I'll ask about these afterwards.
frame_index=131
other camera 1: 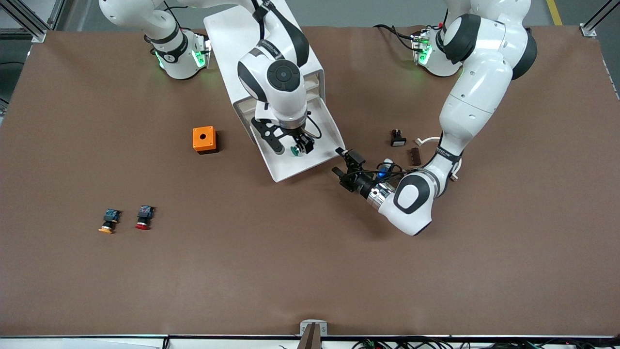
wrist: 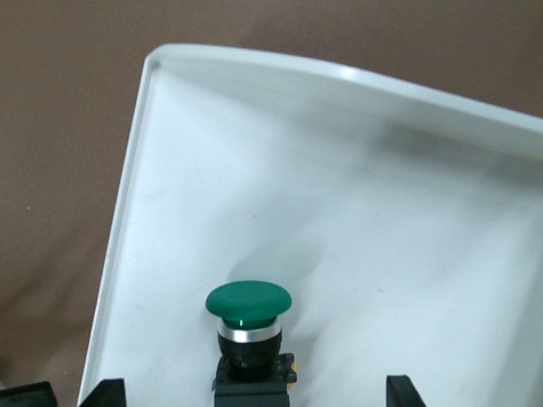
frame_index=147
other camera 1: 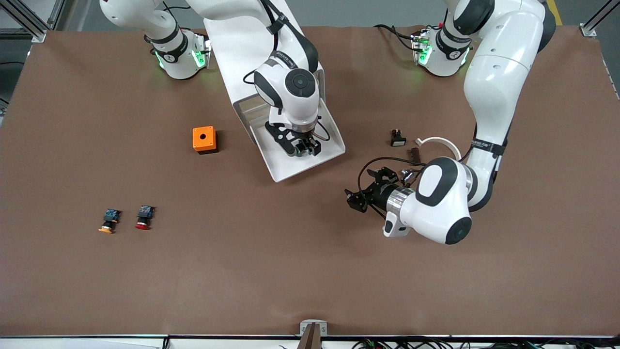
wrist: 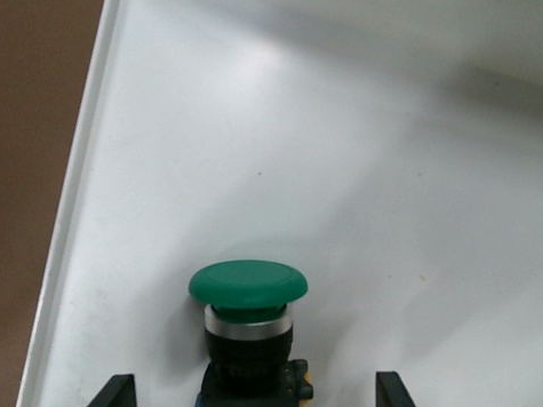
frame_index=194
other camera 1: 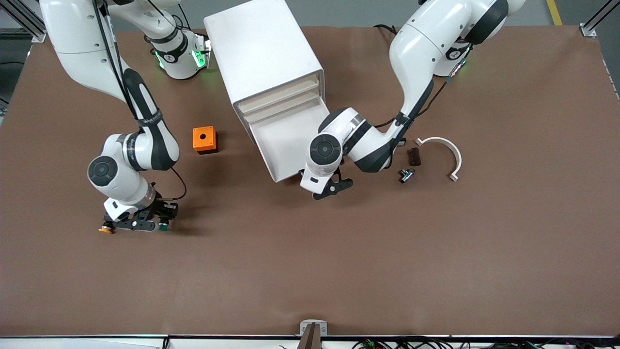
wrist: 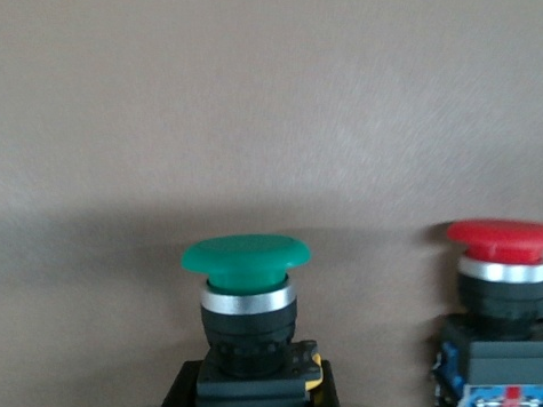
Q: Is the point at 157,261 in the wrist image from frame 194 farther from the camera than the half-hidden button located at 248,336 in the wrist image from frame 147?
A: yes
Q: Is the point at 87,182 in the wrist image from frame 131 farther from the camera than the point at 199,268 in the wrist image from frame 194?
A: yes
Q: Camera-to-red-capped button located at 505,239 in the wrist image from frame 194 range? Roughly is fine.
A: 14 centimeters
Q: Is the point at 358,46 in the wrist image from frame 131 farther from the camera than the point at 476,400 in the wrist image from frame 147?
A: yes
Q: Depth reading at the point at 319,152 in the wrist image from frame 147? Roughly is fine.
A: 16 centimeters
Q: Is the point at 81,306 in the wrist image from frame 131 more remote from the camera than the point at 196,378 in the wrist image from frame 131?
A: yes
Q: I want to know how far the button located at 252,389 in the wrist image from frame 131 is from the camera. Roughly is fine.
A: 20 centimeters
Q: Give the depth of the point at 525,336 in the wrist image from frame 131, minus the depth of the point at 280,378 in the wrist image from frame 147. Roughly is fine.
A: 7 centimeters
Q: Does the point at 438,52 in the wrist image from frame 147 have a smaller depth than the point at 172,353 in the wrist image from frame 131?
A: yes
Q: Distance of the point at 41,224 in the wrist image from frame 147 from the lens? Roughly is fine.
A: 24 centimeters
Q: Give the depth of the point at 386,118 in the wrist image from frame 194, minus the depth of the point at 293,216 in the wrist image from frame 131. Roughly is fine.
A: -5 centimeters
